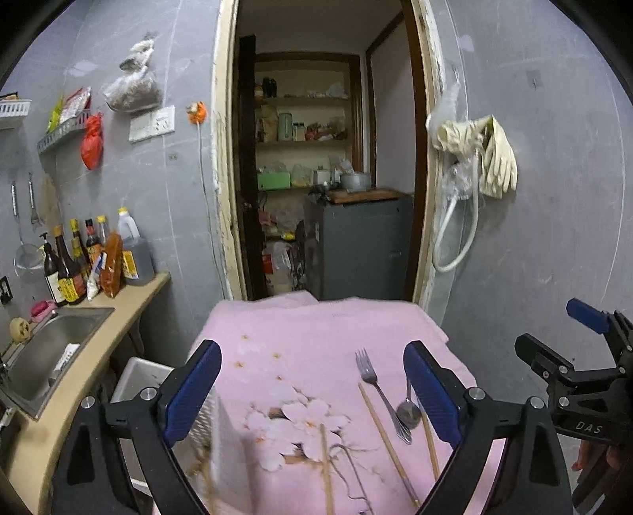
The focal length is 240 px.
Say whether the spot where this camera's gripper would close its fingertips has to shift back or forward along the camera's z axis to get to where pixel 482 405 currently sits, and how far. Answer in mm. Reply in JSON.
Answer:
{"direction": "back", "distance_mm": 74}

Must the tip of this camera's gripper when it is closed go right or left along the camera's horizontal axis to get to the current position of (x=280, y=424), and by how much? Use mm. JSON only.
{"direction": "left", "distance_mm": 43}

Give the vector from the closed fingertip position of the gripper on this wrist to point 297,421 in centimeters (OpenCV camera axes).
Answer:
(-2.1, 16.2, 15.9)

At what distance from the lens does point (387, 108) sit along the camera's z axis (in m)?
1.261

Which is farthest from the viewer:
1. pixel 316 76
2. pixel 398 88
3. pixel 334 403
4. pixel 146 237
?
pixel 316 76

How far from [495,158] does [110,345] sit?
1041mm

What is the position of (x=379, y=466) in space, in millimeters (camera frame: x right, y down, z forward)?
(81, 230, 221)

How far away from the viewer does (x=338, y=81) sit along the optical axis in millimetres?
1574

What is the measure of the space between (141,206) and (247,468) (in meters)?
0.776

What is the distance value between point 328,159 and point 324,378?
6.126 ft

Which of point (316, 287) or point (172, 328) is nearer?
point (172, 328)

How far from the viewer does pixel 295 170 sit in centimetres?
186.6

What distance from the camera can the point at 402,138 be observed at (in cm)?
116.6

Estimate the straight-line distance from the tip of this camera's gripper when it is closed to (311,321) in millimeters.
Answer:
351

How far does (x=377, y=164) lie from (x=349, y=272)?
3.127ft

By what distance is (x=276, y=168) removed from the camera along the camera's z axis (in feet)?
5.832

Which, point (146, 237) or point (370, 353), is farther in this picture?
point (146, 237)

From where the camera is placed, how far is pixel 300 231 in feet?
5.528

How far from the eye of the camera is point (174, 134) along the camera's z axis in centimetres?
55.2

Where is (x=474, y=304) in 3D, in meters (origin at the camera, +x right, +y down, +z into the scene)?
(0.583, 0.103, 0.737)

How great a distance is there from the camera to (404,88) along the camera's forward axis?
98.6 cm

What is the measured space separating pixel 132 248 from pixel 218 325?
41.9cm

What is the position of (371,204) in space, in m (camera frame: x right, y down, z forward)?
(0.279, -0.341, 1.098)

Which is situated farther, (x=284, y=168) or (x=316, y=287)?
(x=284, y=168)

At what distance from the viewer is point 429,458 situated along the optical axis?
0.712 feet

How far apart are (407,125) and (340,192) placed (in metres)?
0.552

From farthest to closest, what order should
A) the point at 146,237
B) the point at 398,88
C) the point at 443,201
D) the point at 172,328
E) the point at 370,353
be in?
the point at 398,88 > the point at 172,328 > the point at 443,201 > the point at 146,237 > the point at 370,353
